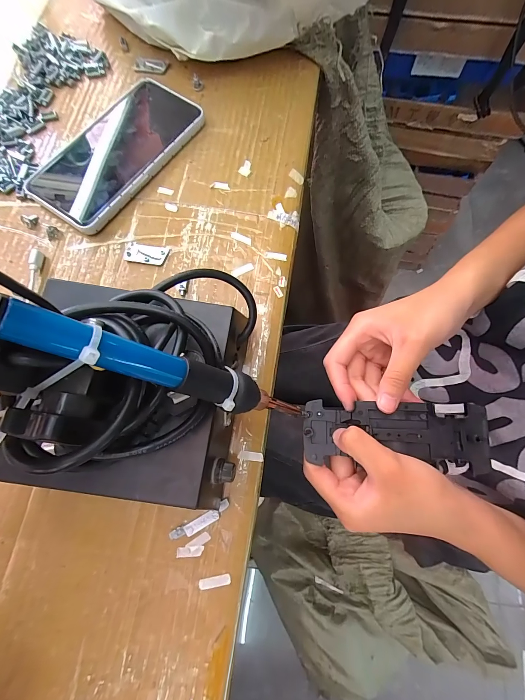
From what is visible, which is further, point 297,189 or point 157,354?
point 297,189

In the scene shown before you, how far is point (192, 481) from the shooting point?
0.551 ft

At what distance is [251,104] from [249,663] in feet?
4.07

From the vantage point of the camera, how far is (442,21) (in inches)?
21.04

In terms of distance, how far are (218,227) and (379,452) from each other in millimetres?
223

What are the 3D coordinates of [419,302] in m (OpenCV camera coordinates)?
(0.118, -0.036, 0.225)

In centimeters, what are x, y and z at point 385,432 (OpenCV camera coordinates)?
(9.0, 6.1, 22.0)

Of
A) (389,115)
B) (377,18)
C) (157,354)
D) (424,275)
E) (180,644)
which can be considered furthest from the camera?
(424,275)

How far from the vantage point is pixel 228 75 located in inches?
12.15

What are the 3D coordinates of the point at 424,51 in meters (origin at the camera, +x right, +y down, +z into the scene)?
(0.314, -0.579, 0.582)

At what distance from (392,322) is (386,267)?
45.7 cm

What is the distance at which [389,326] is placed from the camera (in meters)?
0.23

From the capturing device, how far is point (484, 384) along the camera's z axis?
0.29 meters

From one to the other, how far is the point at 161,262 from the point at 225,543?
0.728ft

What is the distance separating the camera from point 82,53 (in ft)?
1.03

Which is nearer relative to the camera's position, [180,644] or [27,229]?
[180,644]

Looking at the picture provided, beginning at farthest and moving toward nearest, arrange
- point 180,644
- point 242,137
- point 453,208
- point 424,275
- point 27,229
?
point 424,275, point 453,208, point 242,137, point 27,229, point 180,644

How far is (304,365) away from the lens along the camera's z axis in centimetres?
44.0

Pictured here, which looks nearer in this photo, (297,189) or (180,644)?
(180,644)

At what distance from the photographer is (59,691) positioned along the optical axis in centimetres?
18.2

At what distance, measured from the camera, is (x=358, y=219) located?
523 mm

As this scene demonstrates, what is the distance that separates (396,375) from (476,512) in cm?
9.8

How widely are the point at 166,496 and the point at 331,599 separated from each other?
794mm
